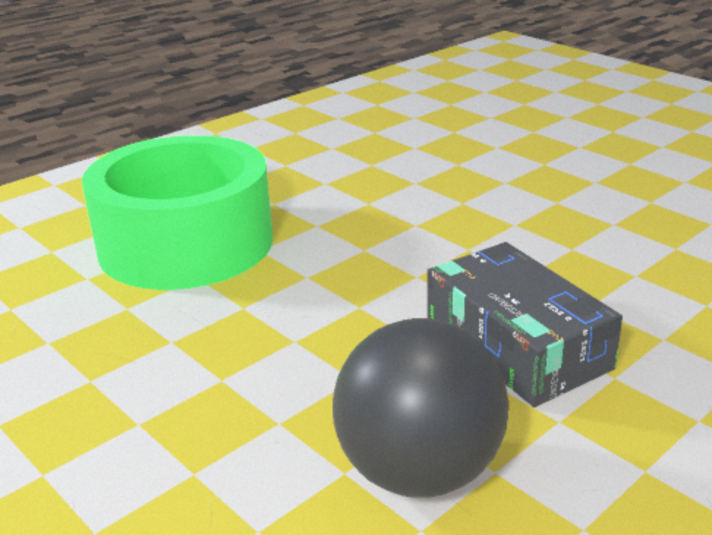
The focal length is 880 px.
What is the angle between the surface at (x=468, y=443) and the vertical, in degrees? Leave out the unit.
12
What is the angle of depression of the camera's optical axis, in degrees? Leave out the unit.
31
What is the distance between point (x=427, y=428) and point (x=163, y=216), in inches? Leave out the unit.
8
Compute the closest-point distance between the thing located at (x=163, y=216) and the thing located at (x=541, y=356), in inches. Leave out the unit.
4
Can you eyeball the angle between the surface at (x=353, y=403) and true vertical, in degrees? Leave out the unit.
27
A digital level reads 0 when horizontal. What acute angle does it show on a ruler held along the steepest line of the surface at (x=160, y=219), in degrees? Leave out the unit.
90
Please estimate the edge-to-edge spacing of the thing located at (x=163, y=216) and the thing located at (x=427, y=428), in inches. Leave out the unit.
6
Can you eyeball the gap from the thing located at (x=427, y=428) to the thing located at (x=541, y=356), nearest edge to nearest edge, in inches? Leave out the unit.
1
